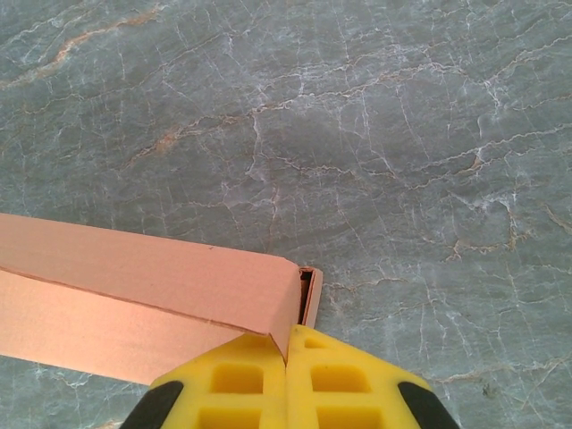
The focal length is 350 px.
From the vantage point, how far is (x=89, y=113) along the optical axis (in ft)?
0.804

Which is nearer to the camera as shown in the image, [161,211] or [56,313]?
[56,313]

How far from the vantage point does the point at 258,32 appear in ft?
0.786

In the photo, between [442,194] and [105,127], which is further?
[105,127]

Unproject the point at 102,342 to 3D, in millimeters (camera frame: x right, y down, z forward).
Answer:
(-52, 37, 97)

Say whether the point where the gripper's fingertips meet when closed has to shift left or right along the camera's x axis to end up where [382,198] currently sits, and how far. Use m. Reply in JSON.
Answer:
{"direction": "right", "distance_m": 0.055}

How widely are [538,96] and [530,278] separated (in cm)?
10.9

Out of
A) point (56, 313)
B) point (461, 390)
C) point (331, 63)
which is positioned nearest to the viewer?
point (56, 313)

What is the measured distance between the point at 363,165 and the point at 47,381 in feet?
0.772

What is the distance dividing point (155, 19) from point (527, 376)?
0.326m

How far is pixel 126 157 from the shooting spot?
0.771 feet

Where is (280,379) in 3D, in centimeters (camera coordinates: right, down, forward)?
(-0.2, 3.1, 6.5)

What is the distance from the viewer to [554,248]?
0.192m

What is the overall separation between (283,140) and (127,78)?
0.124 m

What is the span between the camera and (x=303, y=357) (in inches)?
2.86

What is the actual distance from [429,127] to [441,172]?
0.095 feet

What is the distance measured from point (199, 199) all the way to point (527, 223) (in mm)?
194

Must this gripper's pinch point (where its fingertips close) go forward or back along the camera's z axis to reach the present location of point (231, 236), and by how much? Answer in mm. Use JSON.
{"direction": "forward", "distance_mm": 123}

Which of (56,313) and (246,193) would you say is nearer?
(56,313)

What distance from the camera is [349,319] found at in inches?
7.81

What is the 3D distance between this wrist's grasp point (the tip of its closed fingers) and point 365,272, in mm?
117

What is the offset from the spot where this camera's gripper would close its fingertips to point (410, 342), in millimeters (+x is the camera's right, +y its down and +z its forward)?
(67, 37, 99)

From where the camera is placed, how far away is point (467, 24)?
0.222 meters

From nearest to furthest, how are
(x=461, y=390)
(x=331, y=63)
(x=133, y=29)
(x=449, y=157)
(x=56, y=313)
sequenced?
(x=56, y=313)
(x=461, y=390)
(x=449, y=157)
(x=331, y=63)
(x=133, y=29)

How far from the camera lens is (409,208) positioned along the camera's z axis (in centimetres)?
20.5

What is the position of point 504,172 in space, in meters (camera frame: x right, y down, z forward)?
(0.125, -0.023, 0.202)

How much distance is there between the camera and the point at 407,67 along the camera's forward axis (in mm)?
221
